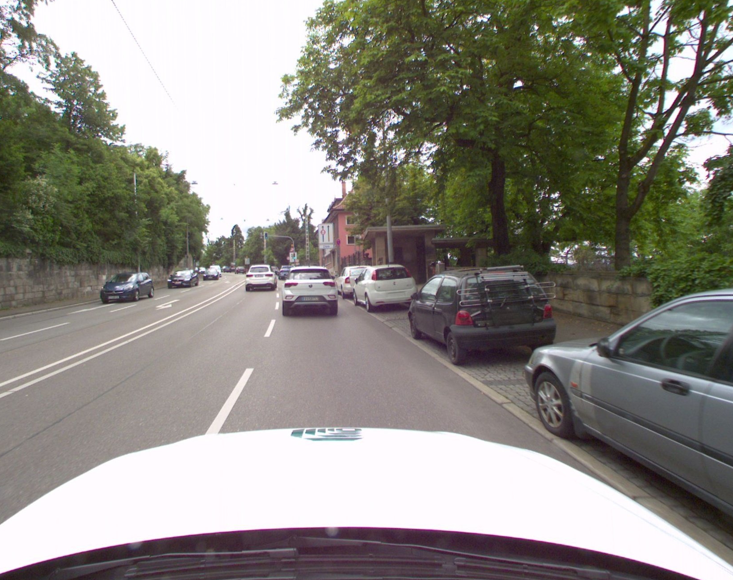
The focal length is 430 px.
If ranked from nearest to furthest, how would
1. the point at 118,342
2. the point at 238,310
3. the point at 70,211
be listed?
the point at 118,342 → the point at 238,310 → the point at 70,211

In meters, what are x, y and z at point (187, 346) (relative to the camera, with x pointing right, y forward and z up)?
(-3.61, 8.40, -1.11)

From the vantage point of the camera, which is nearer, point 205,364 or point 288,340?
point 205,364

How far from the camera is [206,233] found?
70860mm

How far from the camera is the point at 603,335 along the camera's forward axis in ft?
11.7

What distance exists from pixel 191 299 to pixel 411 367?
16873mm

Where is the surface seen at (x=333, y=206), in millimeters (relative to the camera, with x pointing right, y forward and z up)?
(-4061, 49875, 9647)

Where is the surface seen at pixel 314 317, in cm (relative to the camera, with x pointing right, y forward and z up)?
(-167, 1328, -80)

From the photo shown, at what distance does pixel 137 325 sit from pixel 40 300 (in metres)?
10.8

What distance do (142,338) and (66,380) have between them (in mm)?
3807

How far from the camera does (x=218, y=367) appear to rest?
6716 mm

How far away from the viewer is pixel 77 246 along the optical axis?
70.8 feet

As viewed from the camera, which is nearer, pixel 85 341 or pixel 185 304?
pixel 85 341

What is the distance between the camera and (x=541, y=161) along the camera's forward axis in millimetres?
14454

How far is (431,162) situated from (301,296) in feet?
19.5

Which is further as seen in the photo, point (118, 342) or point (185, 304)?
point (185, 304)

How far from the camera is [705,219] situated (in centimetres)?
678

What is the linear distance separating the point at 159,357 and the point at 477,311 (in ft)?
17.7

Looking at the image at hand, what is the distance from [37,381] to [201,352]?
263cm

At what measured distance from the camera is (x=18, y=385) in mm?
5573

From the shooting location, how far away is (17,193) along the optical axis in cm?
1608

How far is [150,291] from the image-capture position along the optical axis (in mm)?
22835

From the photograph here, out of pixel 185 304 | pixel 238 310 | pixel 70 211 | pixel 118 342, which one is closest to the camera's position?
pixel 118 342
